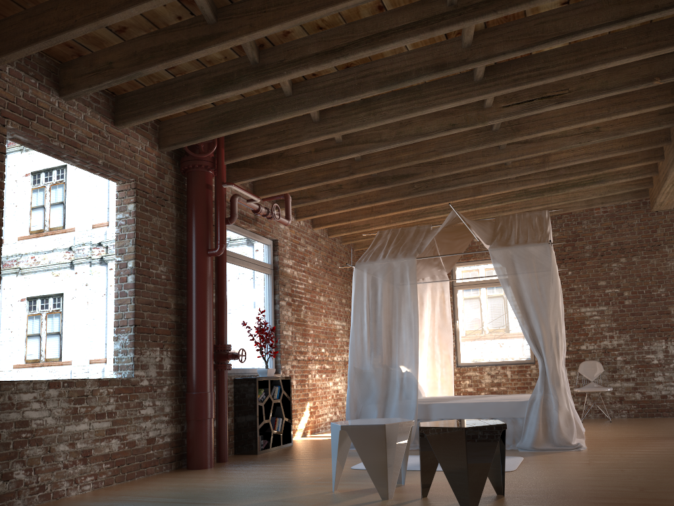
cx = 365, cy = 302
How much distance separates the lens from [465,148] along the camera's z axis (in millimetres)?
6445

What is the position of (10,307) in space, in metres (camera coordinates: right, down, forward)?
(-12.42, 0.14, 20.26)

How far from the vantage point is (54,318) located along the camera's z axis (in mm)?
19517

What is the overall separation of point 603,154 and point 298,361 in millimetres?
4768

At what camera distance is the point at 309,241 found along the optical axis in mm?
8806

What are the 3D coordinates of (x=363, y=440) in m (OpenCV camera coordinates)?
(-0.01, 0.92, 3.89)

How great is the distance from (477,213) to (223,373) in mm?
5116

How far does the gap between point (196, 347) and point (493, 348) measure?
18.3 feet

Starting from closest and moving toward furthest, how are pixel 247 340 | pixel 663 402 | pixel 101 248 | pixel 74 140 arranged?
1. pixel 74 140
2. pixel 247 340
3. pixel 663 402
4. pixel 101 248

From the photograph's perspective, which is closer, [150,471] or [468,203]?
[150,471]

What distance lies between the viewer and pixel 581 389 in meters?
8.51

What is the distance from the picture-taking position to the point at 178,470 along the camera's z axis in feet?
18.0

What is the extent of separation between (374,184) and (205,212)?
7.90 feet

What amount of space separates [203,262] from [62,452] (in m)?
2.16

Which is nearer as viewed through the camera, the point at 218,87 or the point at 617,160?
the point at 218,87

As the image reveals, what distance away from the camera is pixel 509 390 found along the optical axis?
9.47m

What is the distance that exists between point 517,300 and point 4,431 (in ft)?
15.5

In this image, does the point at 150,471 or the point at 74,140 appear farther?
the point at 150,471

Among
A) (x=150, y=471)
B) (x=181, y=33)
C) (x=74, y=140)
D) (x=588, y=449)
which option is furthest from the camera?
(x=588, y=449)

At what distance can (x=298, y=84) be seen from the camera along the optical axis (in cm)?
521

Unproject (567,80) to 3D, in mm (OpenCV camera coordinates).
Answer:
(1916, -2135, 5557)

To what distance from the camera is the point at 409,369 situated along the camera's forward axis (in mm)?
6406

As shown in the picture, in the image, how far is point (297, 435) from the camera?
7954mm
